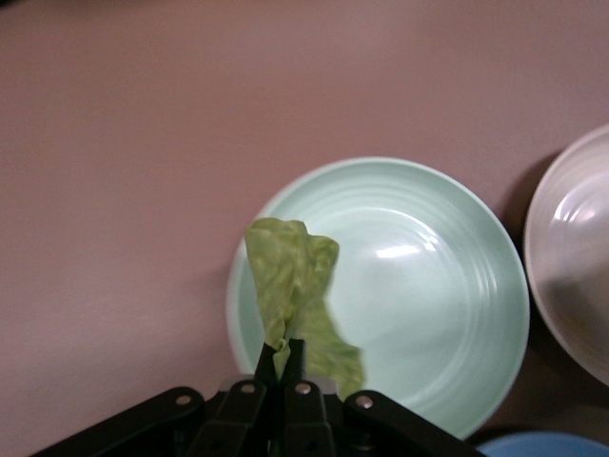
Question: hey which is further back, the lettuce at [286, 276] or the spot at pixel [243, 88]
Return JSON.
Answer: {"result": "spot at pixel [243, 88]"}

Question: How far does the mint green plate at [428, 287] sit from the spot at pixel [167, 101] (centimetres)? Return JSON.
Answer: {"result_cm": 23.6}

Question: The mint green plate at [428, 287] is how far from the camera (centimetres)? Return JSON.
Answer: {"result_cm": 25.2}

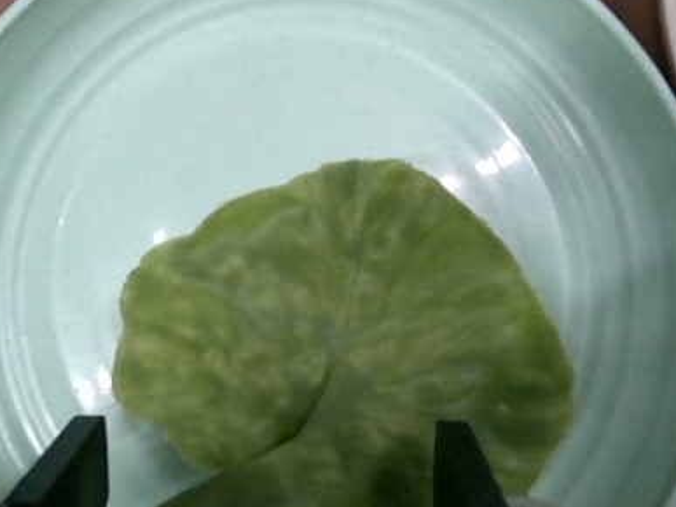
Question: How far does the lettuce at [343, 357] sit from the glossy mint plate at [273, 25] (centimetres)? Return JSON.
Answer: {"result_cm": 9.5}

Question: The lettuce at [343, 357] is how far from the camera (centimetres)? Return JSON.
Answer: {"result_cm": 17.6}

